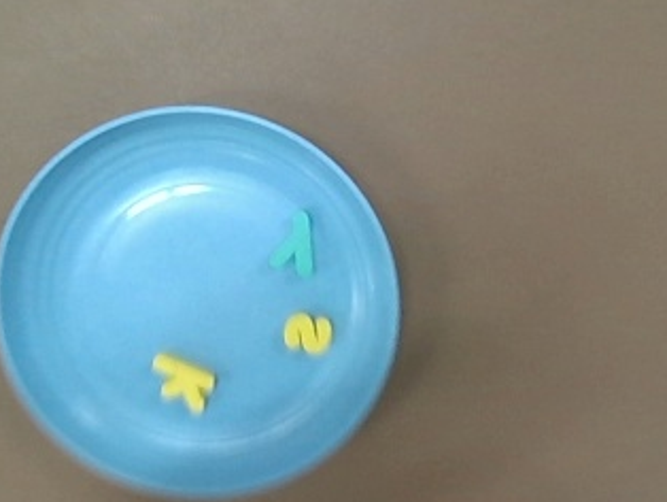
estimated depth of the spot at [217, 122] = 40.6 centimetres
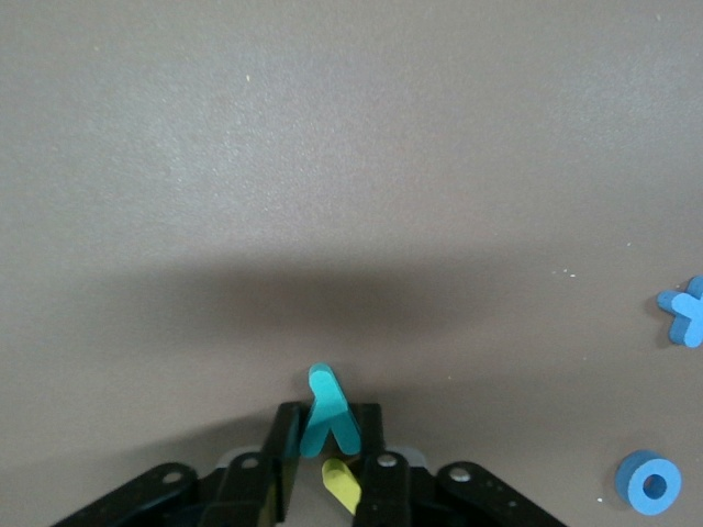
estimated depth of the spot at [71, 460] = 14.5 centimetres
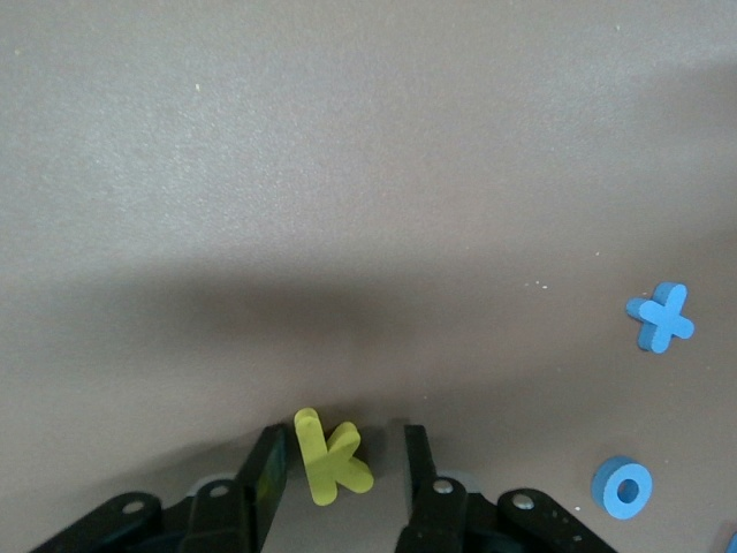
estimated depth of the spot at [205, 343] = 14.5 centimetres
